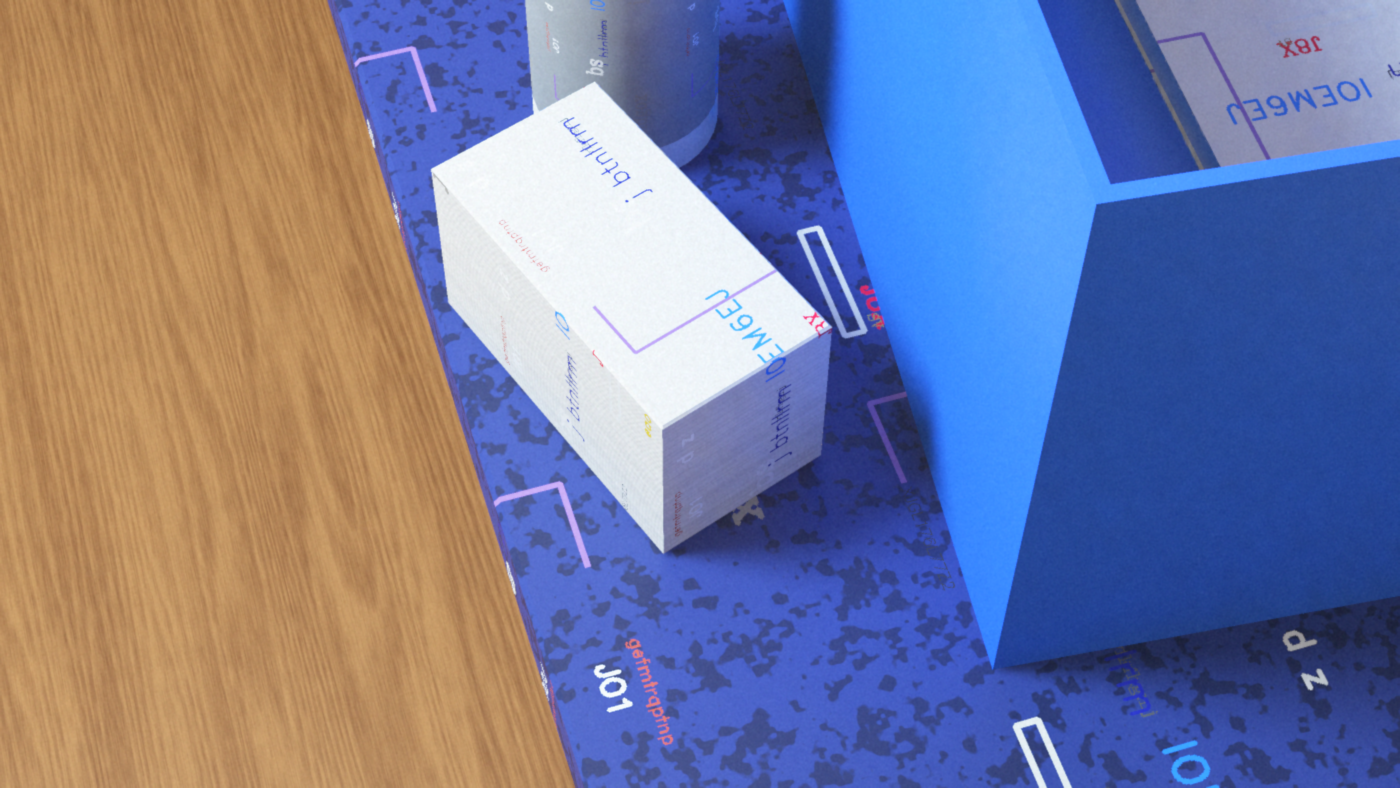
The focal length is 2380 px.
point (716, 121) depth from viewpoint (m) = 0.850
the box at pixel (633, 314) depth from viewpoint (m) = 0.712
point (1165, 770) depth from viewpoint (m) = 0.704
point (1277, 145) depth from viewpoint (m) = 0.820
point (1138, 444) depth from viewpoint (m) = 0.633
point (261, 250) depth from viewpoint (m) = 2.003
